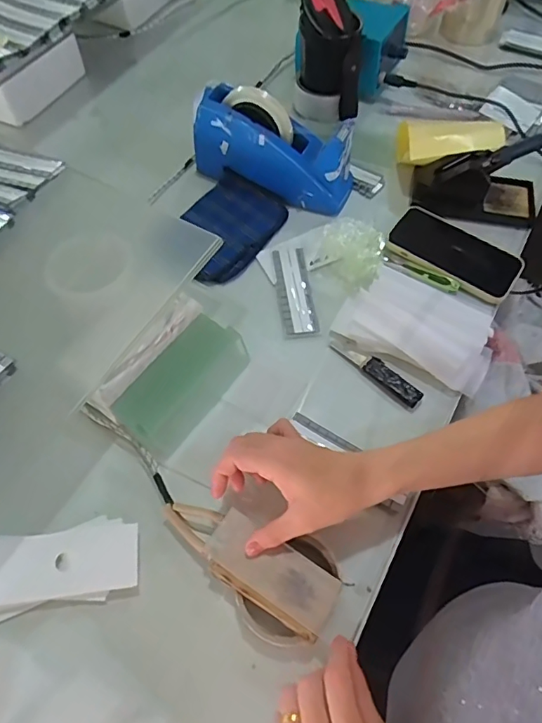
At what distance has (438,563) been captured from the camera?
565mm

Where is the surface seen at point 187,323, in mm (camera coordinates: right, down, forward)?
(-87, -40, 511)

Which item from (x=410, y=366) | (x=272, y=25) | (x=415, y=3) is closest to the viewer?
(x=410, y=366)

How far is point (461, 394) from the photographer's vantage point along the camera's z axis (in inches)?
21.02

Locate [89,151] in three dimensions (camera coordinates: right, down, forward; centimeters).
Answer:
(-28.2, -32.7, 76.5)

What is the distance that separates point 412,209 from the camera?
2.154 feet

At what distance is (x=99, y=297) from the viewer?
1.661 feet

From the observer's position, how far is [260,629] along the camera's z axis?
0.405 meters

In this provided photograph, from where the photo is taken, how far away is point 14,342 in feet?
1.560

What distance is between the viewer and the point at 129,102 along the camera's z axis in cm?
86.5

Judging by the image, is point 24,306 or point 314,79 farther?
point 314,79

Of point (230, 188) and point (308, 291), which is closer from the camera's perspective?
point (308, 291)

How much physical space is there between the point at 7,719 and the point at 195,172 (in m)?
0.642

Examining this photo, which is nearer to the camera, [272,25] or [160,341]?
[160,341]

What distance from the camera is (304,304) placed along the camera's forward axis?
587 millimetres

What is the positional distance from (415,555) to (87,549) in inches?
14.25

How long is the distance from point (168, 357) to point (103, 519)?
0.548 ft

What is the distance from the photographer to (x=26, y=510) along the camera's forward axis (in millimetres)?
477

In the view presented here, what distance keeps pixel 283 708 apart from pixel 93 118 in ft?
2.626

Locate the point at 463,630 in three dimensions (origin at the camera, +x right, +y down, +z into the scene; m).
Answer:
(0.153, 0.214, 0.391)

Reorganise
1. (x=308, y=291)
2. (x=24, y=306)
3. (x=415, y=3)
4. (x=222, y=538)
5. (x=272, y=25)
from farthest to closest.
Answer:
(x=272, y=25)
(x=415, y=3)
(x=308, y=291)
(x=24, y=306)
(x=222, y=538)

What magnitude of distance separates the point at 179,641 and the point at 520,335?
962mm

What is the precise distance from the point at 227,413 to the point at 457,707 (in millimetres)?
311
